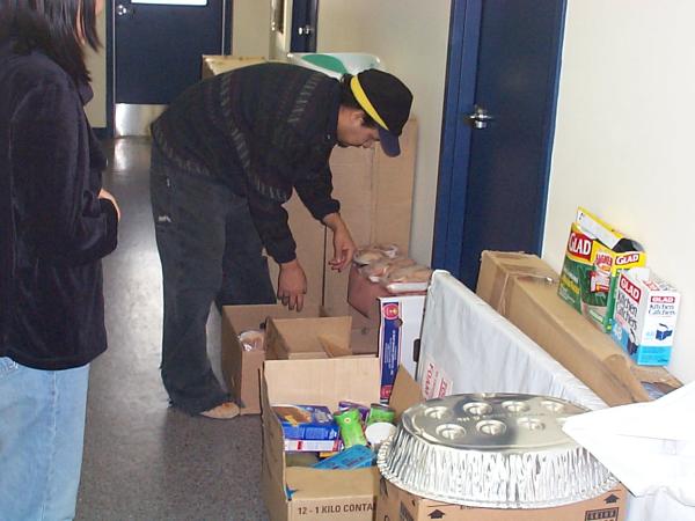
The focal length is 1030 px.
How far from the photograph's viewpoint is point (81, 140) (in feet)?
5.65

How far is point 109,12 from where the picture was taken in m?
7.69

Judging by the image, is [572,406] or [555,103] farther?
[555,103]

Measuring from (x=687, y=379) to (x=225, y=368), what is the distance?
1.95 m

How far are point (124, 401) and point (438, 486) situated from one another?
7.10 ft

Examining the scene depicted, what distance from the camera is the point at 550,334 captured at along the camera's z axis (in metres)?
2.29

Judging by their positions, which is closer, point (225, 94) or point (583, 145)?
point (583, 145)

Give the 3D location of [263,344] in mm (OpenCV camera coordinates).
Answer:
(-277, 277, 3420)

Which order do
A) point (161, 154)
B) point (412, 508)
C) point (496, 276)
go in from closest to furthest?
point (412, 508), point (496, 276), point (161, 154)

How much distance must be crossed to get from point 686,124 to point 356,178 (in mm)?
1944

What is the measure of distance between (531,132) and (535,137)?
0.17ft

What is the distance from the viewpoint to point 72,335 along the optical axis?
6.06 feet

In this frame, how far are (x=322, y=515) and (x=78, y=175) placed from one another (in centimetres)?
109

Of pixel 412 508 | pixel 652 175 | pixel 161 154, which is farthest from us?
pixel 161 154

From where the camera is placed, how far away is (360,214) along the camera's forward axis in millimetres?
3887

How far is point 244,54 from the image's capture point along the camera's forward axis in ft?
25.9

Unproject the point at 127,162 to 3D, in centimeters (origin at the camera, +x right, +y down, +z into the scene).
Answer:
(-150, -67, 709)

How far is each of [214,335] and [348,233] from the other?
975 millimetres

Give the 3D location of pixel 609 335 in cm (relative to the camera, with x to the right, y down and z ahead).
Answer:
(56, 16, 220)

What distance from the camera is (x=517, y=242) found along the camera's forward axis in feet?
10.2

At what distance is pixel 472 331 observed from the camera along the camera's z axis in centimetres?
246

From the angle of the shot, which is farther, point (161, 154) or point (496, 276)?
point (161, 154)

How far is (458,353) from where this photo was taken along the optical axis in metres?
2.53
